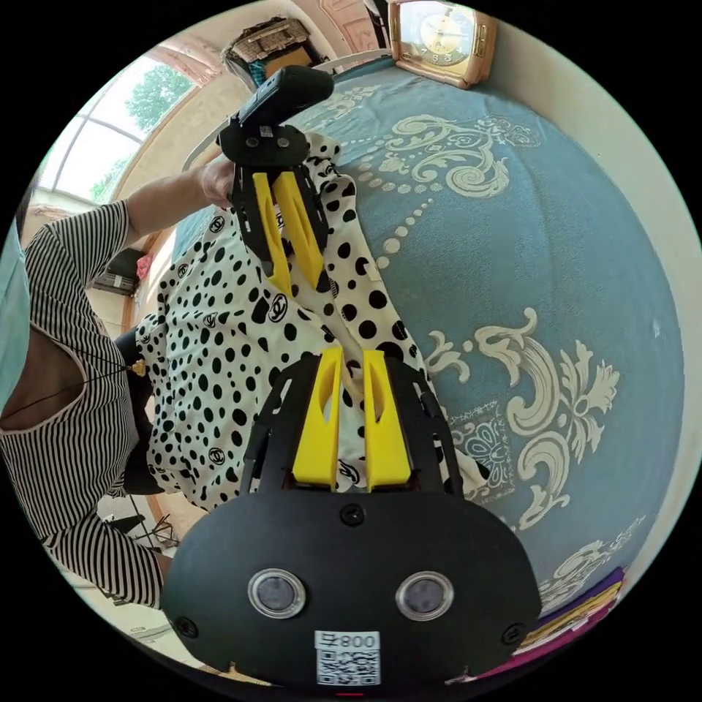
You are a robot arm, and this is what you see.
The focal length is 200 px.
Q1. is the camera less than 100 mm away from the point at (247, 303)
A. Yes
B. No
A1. B. No

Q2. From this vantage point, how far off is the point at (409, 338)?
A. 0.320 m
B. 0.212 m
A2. B. 0.212 m

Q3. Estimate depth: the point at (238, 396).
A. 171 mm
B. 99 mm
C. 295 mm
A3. C. 295 mm

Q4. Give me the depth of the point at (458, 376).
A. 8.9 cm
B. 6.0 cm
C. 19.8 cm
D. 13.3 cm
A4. C. 19.8 cm

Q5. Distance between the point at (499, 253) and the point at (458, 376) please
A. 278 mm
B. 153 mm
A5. B. 153 mm

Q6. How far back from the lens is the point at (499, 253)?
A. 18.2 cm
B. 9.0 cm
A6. A. 18.2 cm

